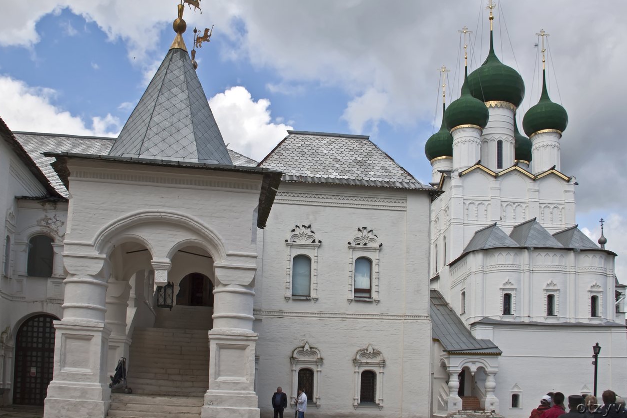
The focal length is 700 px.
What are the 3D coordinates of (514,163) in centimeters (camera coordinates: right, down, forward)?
(1014, -227, 3576)

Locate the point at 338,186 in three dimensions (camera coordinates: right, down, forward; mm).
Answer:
(673, -593, 18991)

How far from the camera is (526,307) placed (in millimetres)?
26946

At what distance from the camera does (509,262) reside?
27466 mm

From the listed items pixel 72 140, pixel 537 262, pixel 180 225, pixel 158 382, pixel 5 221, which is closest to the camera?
pixel 180 225

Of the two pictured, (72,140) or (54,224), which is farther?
(72,140)

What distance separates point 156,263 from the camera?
1060cm

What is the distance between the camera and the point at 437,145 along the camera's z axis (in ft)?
131

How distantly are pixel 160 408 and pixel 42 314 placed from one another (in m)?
9.69

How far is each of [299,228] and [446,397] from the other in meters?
8.51

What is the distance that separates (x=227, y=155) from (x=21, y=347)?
10374mm

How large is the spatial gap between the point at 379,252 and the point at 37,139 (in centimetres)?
1219

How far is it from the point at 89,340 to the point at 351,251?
32.0 ft

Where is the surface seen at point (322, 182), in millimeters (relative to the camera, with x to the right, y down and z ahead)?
(227, -696, 18858)

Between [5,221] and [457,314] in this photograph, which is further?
[457,314]

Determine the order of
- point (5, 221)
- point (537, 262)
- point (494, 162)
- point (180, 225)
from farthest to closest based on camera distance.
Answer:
point (494, 162) > point (537, 262) > point (5, 221) > point (180, 225)

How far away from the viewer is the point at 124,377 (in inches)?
513

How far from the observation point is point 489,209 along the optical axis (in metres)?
32.9

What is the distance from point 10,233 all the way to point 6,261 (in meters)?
0.75

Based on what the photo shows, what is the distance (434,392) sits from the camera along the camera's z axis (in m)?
23.4

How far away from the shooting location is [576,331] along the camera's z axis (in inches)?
1050

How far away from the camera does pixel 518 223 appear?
108 ft

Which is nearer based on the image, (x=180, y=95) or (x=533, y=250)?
(x=180, y=95)
